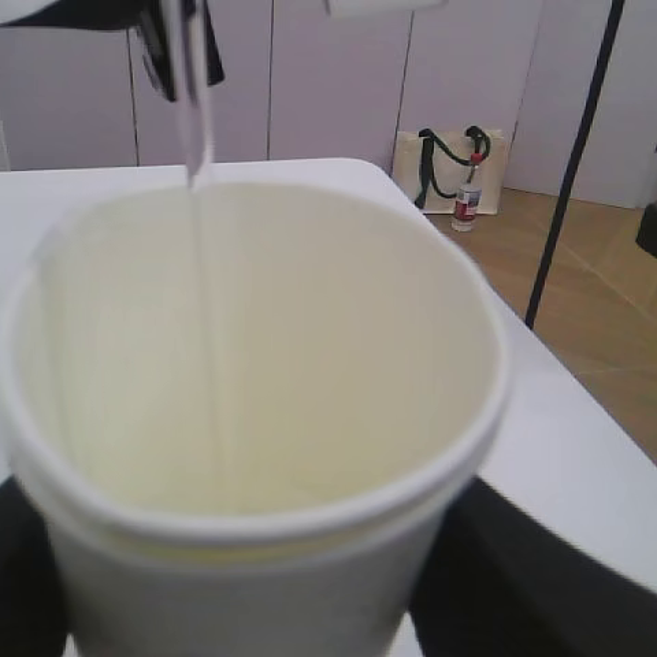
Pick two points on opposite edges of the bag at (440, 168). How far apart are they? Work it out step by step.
Real span ≈ 36.0 cm
Opposite edges: (393, 168), (504, 170)
Span in the image = √((504 - 393)² + (170 - 168)²) = 111 px
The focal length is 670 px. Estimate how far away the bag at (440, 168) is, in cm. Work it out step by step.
Depth = focal length · real span / span in the image = 670 · 36.0 / 111 = 217.3 cm
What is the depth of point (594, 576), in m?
0.074
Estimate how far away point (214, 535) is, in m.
0.064
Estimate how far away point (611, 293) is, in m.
1.767
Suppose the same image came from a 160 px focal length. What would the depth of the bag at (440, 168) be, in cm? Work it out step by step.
Depth = focal length · real span / span in the image = 160 · 36.0 / 111 = 51.9 cm
